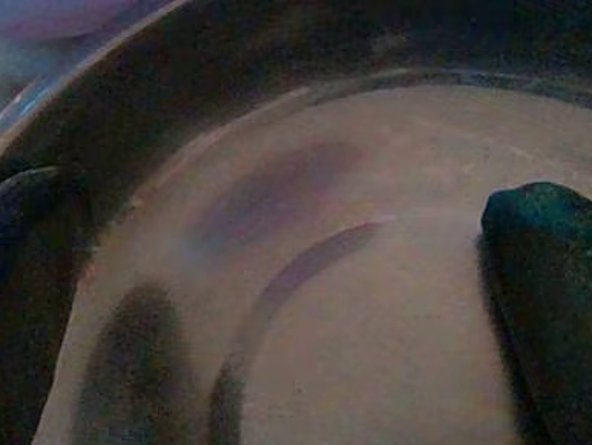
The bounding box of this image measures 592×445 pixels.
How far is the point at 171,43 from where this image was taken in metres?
0.105

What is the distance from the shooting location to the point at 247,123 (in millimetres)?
119

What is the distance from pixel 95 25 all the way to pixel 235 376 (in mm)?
75

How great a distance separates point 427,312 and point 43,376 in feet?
0.193

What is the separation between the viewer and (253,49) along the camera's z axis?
113mm

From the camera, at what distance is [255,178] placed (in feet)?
0.381

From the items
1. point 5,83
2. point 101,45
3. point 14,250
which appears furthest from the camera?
point 5,83

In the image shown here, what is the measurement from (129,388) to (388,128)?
6.5cm

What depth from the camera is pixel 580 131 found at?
11.3 centimetres

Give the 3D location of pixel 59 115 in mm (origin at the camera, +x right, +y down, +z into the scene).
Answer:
(-41, -18, 101)

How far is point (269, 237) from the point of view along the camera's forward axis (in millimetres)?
112

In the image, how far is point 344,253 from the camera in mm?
110

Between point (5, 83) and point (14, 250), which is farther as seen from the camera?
point (5, 83)

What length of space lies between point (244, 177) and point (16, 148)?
0.041m

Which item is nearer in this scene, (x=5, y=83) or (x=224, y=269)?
(x=224, y=269)

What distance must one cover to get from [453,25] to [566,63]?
21 mm

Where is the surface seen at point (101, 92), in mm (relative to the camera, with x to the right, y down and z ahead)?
(-34, -23, 104)

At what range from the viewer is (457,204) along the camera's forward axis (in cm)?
11.1

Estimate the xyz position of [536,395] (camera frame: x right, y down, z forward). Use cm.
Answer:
(3.1, 2.2, 8.8)

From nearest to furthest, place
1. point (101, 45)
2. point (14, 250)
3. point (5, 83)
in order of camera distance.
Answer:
point (14, 250)
point (101, 45)
point (5, 83)

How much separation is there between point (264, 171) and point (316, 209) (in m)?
0.012

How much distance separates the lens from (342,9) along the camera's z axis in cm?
11.2
